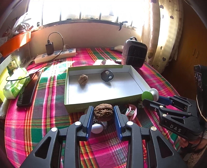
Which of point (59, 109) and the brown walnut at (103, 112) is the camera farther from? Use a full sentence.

Depth comparison of point (59, 109) and the brown walnut at (103, 112): the farther is point (59, 109).

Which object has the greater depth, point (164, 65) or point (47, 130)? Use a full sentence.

From the camera's viewpoint, the farther of point (164, 65) and point (47, 130) is point (164, 65).

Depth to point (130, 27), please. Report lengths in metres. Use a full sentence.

The range from the camera to point (130, 27) is 0.499 m.

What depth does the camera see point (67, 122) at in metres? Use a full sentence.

Measured from the camera, point (67, 122) is 0.153 m away.

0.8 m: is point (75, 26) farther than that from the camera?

no

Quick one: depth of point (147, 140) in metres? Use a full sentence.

Point (147, 140) has a depth from the camera of 0.057 m.

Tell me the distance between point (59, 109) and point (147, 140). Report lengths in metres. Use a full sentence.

The Euclidean distance from point (59, 109) to point (147, 140) measures 0.190 m.

